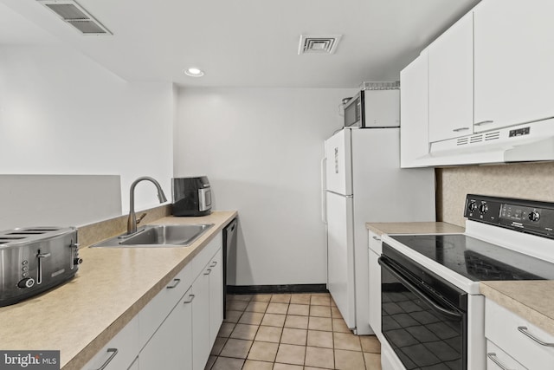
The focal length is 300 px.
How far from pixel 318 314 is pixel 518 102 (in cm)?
223

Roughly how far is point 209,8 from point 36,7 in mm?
954

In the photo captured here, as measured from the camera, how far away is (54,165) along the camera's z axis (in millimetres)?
2891

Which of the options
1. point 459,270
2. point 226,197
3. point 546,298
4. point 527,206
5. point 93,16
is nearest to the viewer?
point 546,298

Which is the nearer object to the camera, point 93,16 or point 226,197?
point 93,16

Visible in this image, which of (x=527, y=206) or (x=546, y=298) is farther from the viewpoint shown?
(x=527, y=206)

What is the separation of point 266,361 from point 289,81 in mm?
2476

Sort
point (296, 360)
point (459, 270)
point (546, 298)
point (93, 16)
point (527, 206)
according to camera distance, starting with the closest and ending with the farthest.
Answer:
point (546, 298)
point (459, 270)
point (527, 206)
point (93, 16)
point (296, 360)

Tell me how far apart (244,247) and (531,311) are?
266cm

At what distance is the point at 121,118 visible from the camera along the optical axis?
3.02m

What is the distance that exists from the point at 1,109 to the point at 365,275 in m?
3.62

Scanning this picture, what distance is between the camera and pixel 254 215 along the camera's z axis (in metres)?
3.26

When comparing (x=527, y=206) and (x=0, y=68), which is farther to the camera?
(x=0, y=68)

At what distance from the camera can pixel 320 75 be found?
112 inches

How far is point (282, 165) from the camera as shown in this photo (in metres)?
3.26

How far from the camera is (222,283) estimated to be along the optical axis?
250 centimetres

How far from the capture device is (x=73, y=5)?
1.63 m

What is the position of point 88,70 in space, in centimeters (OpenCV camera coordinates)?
(-187, -113, 295)

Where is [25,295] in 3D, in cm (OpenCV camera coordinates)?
(-78, 34, 92)

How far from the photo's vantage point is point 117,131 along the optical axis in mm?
3016

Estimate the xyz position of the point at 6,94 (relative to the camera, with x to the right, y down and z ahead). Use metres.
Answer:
(-2.56, -0.85, 2.82)

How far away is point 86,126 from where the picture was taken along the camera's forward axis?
9.69 feet

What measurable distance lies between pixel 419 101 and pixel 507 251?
104 centimetres
